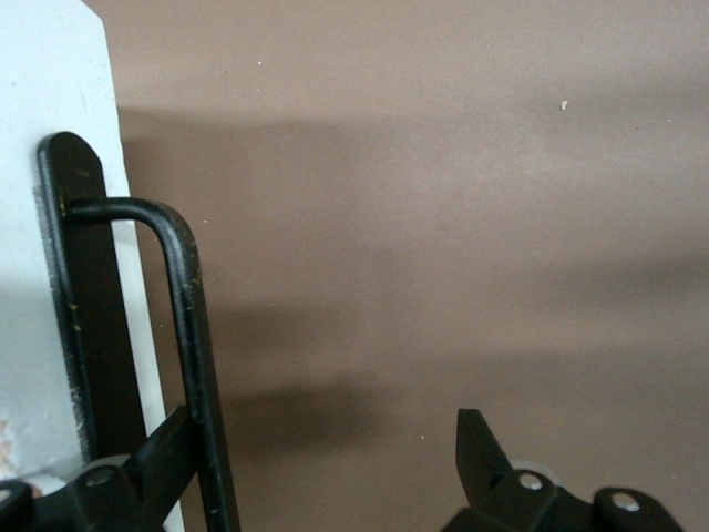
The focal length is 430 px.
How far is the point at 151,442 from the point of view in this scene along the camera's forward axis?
125 millimetres

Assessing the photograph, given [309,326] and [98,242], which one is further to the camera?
[309,326]

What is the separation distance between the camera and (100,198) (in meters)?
0.15

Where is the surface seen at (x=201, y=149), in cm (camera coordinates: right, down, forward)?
(-10.2, -7.9, 27.9)

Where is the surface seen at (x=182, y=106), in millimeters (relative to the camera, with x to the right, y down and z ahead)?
(-114, -106, 277)

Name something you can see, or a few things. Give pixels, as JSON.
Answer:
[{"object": "thin black wire handle", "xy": [189, 333]}]

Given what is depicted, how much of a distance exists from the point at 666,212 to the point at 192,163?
1.024 ft

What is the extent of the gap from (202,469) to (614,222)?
0.28 meters

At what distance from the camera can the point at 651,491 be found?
294 millimetres

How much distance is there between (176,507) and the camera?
0.628 feet

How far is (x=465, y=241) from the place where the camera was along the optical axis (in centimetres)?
28.2

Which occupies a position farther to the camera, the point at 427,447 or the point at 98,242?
the point at 427,447

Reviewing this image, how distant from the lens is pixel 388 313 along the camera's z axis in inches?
11.28

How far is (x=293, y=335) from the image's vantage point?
288 mm

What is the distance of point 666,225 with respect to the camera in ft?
0.92

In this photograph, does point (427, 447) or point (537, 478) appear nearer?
point (537, 478)

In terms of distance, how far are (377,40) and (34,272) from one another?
23.1 cm

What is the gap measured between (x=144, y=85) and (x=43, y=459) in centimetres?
23.2
